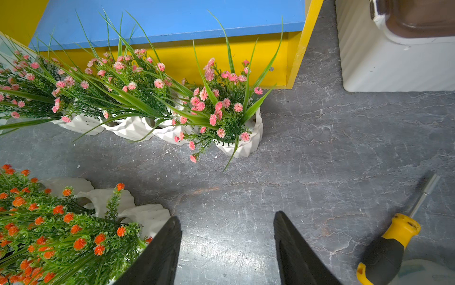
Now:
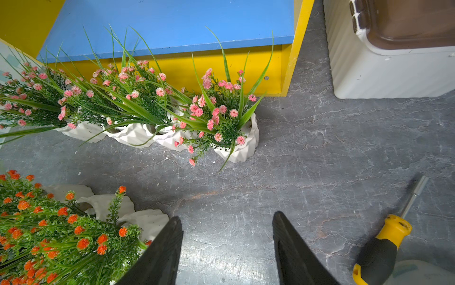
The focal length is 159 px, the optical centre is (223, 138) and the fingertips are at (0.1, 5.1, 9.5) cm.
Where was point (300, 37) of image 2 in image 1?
[312, 24]
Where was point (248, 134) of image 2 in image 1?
[252, 129]
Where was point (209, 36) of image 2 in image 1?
[212, 22]
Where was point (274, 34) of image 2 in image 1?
[284, 20]
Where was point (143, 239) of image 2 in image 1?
[143, 236]
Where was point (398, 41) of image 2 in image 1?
[421, 28]
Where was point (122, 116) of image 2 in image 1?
[119, 109]
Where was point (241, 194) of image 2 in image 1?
[243, 190]
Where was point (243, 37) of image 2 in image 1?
[248, 24]
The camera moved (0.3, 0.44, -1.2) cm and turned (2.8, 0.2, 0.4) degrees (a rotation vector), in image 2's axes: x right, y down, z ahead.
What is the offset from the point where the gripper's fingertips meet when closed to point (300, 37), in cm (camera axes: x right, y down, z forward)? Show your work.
Match in image 1: (312, 24)
Lens distortion: small
Corrected for the turn = (312, 24) rotated by (-2.8, -0.2, -0.4) degrees = (308, 35)
Shift in x = 308 - 300 = 8 px, too small to triangulate
Estimated depth ≈ 20.9 cm
Right of the camera ≈ 10.1 cm
Down from the camera ≈ -12.2 cm
Offset = (right, down, depth) - fingertips = (10.1, -12.2, 20.9) - (0.1, 5.1, 9.5) = (10.0, -17.3, 11.4) cm
Between the fingers? no
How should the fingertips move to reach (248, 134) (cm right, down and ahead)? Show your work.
Match in image 1: (252, 129)
Lens distortion: small
Corrected for the turn = (252, 129) rotated by (-2.8, -0.2, -0.4) degrees = (251, 137)
Shift in x = 251 - 248 = 3 px, too small to triangulate
Estimated depth ≈ 25.3 cm
Right of the camera = (x - centre x) * depth / focal length = (248 - 223) * 25.3 / 159 = 4.0 cm
Down from the camera = (y - centre y) * depth / focal length = (134 - 138) * 25.3 / 159 = -0.6 cm
Offset = (right, down, depth) - fingertips = (4.0, -0.6, 25.3) - (0.1, 5.1, 9.5) = (3.9, -5.7, 15.8) cm
Between the fingers? no
